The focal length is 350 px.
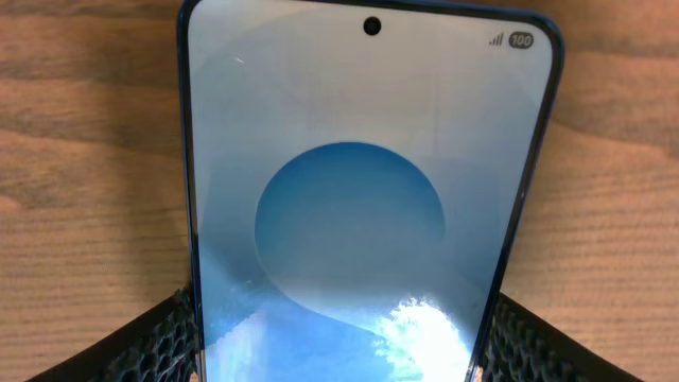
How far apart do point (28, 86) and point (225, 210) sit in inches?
2.08

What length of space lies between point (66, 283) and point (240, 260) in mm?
55

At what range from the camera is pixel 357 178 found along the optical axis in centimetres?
7.2

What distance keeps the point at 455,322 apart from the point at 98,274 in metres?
0.10

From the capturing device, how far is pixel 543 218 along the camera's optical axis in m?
0.09

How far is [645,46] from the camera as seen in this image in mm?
72

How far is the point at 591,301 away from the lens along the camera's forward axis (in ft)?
0.31

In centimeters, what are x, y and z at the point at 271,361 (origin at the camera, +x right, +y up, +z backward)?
(-1.9, -4.4, -8.9)

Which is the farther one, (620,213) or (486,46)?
(620,213)

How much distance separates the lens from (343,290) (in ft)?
0.27

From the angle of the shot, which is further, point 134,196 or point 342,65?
point 134,196

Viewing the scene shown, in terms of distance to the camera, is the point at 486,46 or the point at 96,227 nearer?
the point at 486,46

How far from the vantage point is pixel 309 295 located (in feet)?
0.27

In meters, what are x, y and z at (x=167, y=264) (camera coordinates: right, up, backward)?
(-0.047, -0.020, -0.091)

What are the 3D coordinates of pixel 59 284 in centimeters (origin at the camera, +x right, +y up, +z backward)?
(-7.8, -2.6, -9.4)

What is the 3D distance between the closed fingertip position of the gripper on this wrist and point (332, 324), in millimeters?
11

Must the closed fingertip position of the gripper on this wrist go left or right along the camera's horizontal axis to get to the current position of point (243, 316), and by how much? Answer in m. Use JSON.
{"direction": "left", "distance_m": 0.023}

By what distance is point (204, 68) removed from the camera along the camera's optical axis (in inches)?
2.57

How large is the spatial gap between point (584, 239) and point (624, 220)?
0.01m

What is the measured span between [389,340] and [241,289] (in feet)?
0.13

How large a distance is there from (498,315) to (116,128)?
0.10 m

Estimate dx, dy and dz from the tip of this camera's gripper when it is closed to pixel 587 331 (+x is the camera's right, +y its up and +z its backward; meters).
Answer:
(0.071, -0.006, -0.002)

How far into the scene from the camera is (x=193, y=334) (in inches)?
3.67

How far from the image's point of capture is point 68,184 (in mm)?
84
